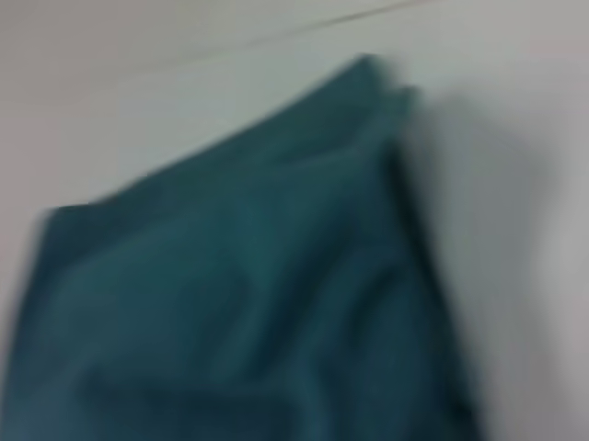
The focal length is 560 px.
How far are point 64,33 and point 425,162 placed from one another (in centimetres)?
43.4

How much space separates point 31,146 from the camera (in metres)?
0.506

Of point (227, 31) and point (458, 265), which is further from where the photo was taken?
point (227, 31)

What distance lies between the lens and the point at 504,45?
12.01 inches

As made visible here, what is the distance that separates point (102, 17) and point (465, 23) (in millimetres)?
368

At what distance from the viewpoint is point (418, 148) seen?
306mm

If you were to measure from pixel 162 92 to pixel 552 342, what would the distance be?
1.099 ft

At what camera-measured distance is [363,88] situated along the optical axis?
338 millimetres

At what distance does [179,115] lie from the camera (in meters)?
0.421

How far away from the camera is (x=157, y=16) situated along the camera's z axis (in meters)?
0.492

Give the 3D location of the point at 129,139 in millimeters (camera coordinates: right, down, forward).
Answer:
(-134, -66, 438)

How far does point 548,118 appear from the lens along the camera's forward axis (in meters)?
0.276

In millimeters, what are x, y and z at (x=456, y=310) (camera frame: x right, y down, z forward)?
(73, 41, 261)

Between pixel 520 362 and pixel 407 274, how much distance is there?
6.2cm

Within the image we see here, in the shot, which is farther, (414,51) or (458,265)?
(414,51)

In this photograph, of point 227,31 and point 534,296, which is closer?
point 534,296

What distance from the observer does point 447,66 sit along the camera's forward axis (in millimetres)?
318
